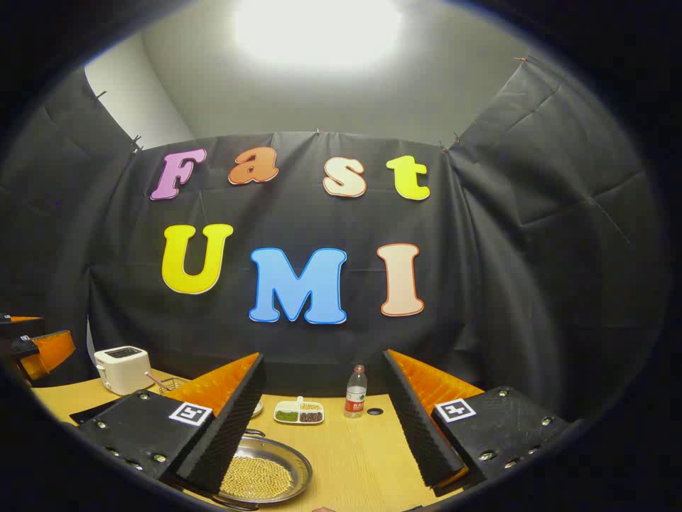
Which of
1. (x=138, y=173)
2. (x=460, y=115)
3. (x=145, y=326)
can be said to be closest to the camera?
(x=145, y=326)

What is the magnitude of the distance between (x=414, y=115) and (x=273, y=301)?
2.547 m

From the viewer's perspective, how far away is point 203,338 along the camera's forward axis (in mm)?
710

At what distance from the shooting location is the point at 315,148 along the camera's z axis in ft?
3.157

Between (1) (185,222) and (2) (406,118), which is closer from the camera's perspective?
(1) (185,222)

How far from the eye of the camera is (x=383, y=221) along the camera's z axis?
2.939 feet

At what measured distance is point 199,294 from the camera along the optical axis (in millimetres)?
747

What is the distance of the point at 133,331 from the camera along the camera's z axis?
64.0 centimetres

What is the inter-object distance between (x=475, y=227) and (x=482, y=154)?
1.340 feet

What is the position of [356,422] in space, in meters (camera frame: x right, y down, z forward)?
(0.065, 0.584, 0.527)

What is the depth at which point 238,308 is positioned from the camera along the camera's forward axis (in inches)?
29.77

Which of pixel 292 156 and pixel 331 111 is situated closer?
pixel 292 156

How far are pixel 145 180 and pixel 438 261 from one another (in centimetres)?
147.1

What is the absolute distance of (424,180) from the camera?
978mm

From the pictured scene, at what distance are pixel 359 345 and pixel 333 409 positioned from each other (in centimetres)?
28.4

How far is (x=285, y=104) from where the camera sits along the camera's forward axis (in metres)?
1.894

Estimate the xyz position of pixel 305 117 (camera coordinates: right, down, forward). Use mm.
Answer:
(-362, -1793, 2127)

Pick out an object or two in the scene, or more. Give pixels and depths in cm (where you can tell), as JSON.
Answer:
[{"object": "wooden table", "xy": [353, 462]}, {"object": "pot", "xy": [264, 473]}, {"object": "divided snack dish", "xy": [298, 412], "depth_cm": 55.8}, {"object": "water bottle", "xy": [356, 391]}, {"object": "toaster", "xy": [122, 368]}]
